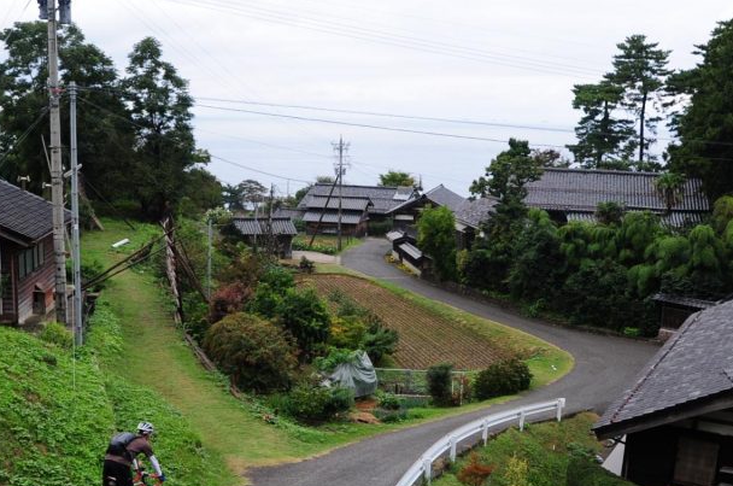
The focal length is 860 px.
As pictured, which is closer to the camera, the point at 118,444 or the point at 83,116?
the point at 118,444

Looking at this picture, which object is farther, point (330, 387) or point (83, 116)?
point (83, 116)

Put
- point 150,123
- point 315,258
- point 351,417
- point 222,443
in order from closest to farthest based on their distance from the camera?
point 222,443, point 351,417, point 150,123, point 315,258

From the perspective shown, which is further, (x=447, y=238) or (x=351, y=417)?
(x=447, y=238)

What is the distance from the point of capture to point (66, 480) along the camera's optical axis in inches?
499

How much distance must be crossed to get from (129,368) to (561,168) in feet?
136

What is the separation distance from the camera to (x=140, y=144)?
4858 centimetres

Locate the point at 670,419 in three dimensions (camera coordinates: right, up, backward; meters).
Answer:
(5.54, -3.21, -15.75)

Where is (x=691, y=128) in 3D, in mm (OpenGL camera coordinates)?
(16867, 5906, -45883)

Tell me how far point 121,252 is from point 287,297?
13.4m

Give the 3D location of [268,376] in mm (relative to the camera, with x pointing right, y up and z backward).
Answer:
(-2858, -3893, -24794)

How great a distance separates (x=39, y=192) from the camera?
47.6 metres

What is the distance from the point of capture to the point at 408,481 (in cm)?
1418

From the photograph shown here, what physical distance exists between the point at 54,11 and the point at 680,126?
40.4 meters

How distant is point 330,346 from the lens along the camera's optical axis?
29723 mm

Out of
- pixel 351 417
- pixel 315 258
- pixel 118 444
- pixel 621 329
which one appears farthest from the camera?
pixel 315 258

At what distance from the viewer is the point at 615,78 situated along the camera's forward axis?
6537cm

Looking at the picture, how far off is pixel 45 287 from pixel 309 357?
31.3 ft

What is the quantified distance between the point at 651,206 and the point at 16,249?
35.2m

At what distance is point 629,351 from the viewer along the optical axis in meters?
36.3

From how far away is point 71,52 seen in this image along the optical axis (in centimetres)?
4382

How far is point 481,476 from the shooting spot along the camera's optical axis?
17.3 meters

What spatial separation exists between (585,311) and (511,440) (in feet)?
70.3
